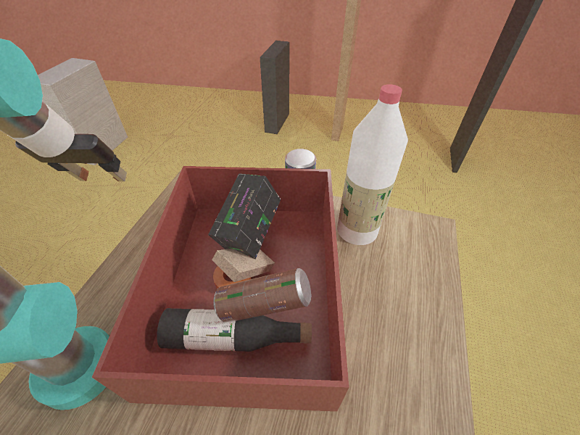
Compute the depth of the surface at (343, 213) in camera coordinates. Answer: 62.4 cm or so.
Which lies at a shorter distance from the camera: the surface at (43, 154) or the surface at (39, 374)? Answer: Should be the surface at (39, 374).
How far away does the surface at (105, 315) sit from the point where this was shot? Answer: Estimated at 54.6 cm.
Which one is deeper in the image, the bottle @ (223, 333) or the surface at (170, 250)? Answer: The surface at (170, 250) is deeper.
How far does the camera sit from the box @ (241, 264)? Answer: 52.7 cm or so.
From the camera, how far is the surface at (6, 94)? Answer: 35.4 cm from the camera.
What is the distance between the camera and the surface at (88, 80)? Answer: Around 209.0 cm.
